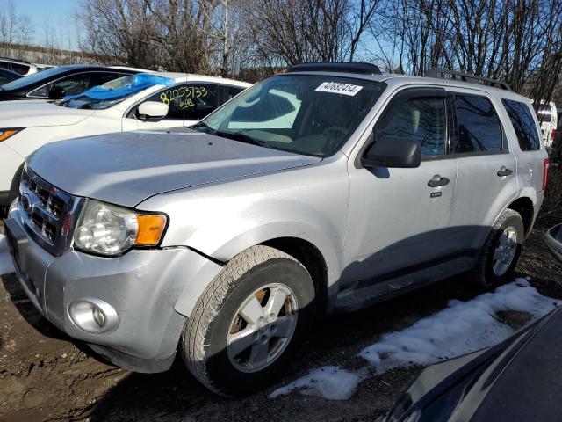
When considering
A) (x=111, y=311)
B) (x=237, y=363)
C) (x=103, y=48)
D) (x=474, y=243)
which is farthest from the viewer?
(x=103, y=48)

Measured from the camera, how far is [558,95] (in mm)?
8555

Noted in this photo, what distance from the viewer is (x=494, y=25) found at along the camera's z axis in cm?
802

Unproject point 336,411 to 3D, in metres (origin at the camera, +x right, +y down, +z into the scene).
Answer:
(0.29, 1.06, 2.61)

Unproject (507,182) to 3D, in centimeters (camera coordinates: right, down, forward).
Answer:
(191, -24, 416)

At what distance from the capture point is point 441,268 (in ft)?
12.5

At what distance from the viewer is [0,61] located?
12.3m

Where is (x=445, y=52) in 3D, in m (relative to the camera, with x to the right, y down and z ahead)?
(2.93, -2.82, 8.81)

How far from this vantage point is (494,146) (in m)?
4.11

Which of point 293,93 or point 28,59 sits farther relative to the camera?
point 28,59

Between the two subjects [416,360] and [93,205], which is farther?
[416,360]

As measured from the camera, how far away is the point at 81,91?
6.83m

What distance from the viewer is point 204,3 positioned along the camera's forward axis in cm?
1672

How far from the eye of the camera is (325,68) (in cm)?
387

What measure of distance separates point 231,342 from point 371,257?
43.0 inches

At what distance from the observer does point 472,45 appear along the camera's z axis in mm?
8320

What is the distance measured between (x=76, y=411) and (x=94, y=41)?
70.8ft

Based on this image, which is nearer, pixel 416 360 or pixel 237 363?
pixel 237 363

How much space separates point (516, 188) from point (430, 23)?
5597 mm

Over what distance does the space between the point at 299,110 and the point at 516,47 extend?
239 inches

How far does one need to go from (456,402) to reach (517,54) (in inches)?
313

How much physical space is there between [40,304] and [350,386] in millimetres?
1722

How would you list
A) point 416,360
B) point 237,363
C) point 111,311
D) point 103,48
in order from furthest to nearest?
point 103,48 → point 416,360 → point 237,363 → point 111,311
